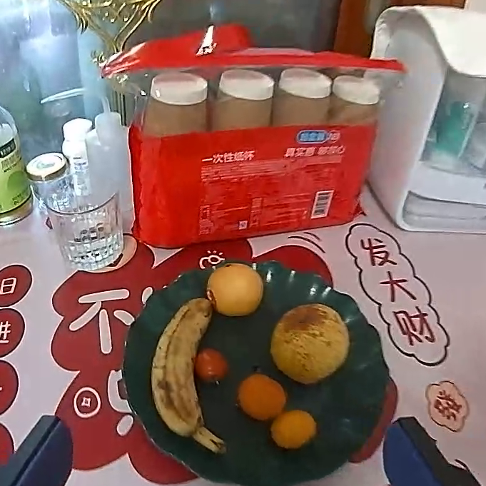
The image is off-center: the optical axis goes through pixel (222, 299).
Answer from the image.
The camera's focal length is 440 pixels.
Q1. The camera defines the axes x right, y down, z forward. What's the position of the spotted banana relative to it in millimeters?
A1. (-34, 51, 352)

